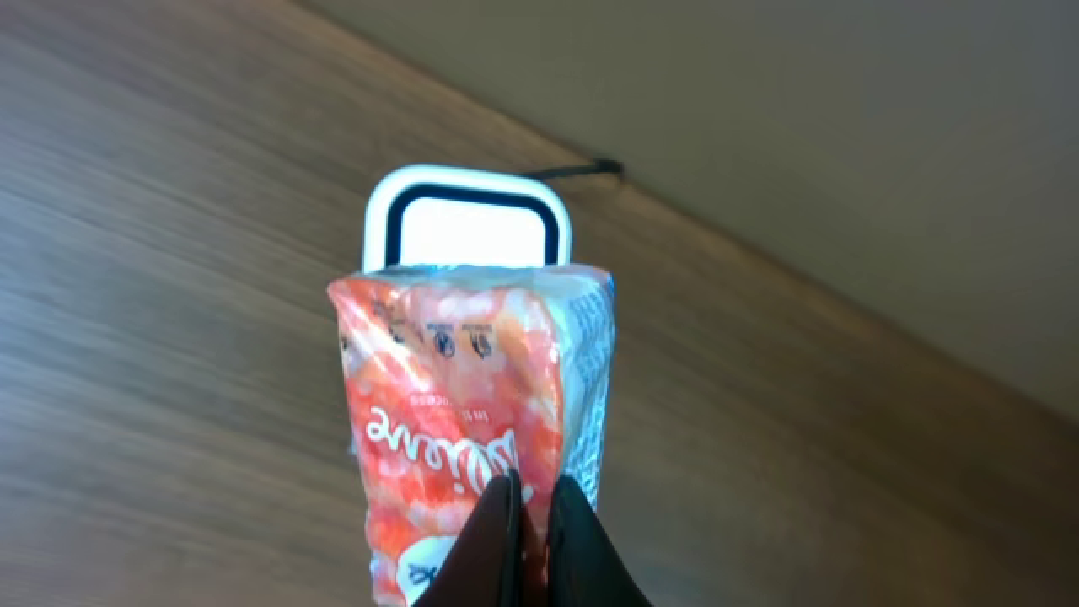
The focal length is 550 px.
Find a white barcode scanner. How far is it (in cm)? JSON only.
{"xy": [456, 216], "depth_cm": 22.8}
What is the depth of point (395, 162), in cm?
31.4
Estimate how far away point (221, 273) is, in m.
0.265
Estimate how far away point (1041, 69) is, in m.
0.239
